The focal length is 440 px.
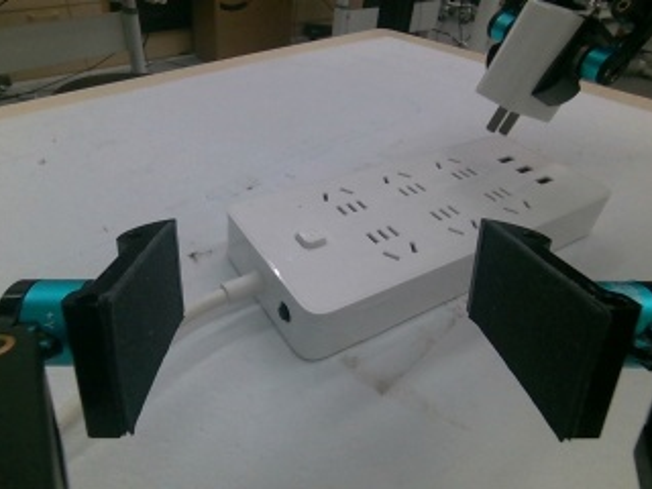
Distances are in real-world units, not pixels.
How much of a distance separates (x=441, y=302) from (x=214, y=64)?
15.87 inches

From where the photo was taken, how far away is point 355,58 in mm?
556

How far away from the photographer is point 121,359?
0.233ft

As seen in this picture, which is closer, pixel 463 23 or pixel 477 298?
pixel 477 298

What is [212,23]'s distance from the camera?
8.443 feet

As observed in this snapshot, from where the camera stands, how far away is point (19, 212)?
247 millimetres

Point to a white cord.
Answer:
(227,294)

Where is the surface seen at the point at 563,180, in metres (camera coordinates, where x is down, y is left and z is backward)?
(-0.039, -0.144, -0.281)

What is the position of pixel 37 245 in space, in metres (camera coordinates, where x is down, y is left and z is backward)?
(0.001, 0.157, -0.227)

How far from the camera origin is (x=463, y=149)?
30.2 centimetres

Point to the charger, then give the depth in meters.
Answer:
(532, 51), 0.230 meters

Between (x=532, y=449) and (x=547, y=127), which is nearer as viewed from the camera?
(x=532, y=449)

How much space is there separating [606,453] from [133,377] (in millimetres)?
179

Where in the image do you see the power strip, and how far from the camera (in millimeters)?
(426, 239), 219 millimeters

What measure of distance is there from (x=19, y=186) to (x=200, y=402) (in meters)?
0.205

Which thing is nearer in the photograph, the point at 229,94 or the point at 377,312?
the point at 377,312

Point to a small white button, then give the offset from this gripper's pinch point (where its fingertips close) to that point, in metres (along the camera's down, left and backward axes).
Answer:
(310, 241), offset (-0.009, 0.007, -0.089)

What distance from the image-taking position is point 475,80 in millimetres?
524

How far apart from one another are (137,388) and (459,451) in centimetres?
13.2

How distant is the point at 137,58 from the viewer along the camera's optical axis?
181.7 centimetres

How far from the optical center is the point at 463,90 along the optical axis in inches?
19.30
